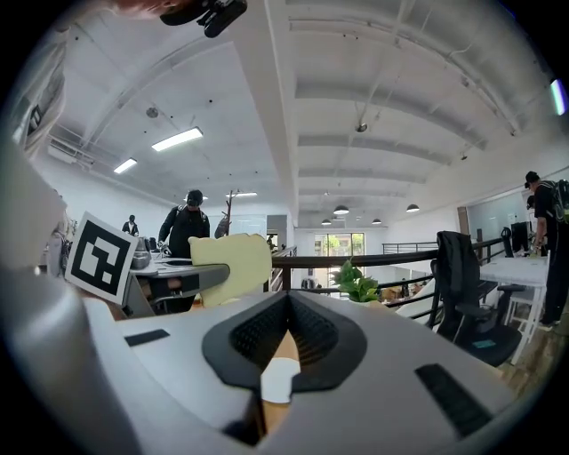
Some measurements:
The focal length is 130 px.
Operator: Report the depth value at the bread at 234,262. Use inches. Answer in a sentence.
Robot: The bread at 234,262 sits 7.4 in from the camera.
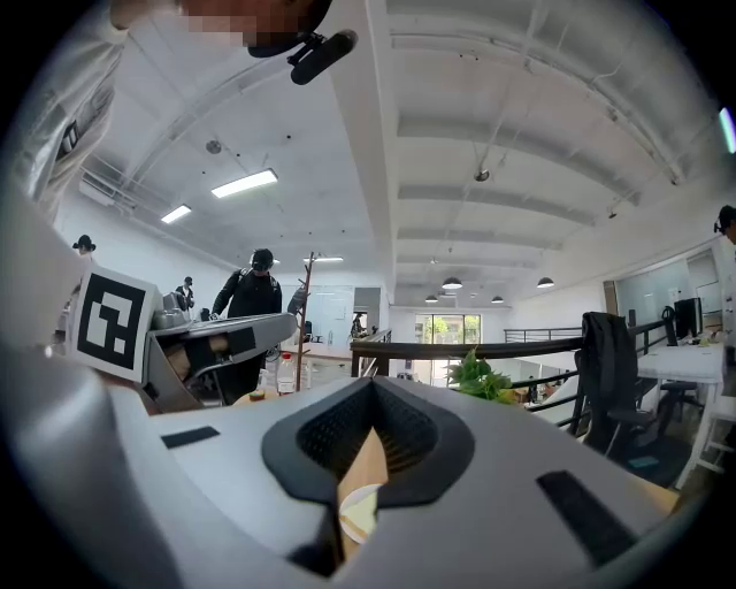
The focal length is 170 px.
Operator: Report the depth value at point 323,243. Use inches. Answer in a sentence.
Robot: Point 323,243 sits 207.5 in from the camera.
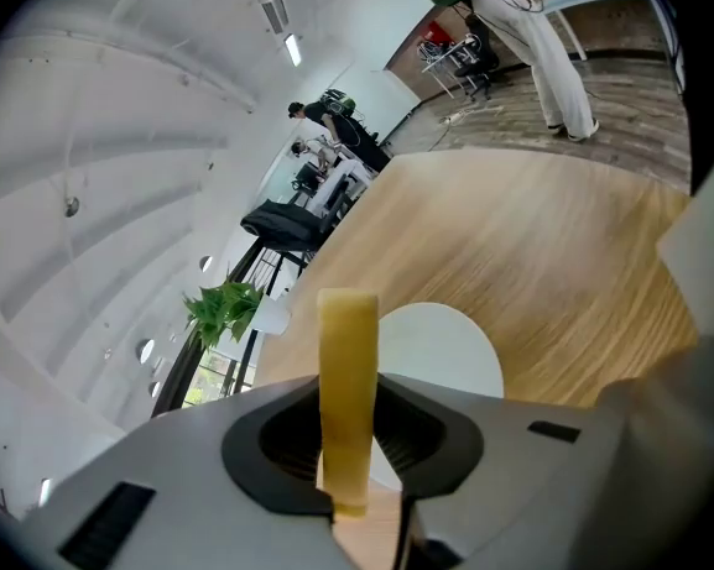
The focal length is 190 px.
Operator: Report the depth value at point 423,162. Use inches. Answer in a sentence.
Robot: Point 423,162 sits 13.0 in from the camera.
